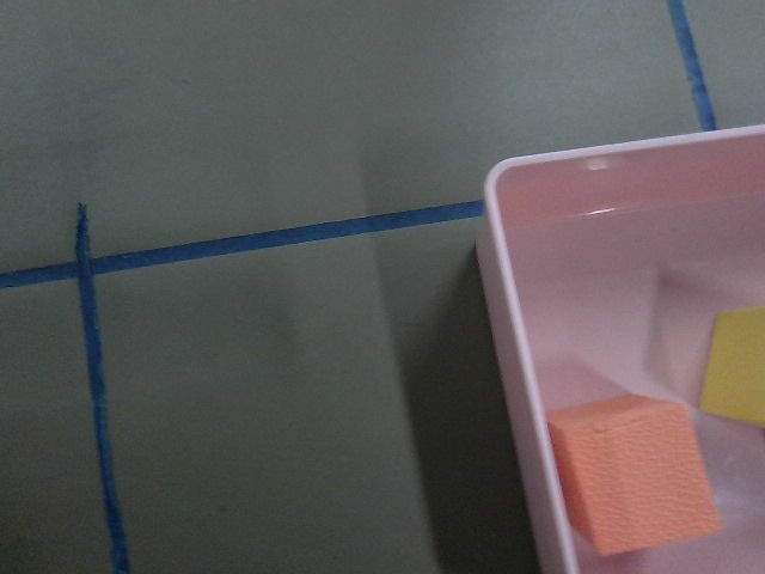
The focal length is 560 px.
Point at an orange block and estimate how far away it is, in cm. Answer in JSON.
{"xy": [630, 465], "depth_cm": 27.1}
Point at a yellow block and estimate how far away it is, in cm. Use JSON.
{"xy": [734, 385], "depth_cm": 31.3}
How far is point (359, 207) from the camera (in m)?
0.345
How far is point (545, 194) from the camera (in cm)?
29.6
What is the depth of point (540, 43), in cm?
35.9
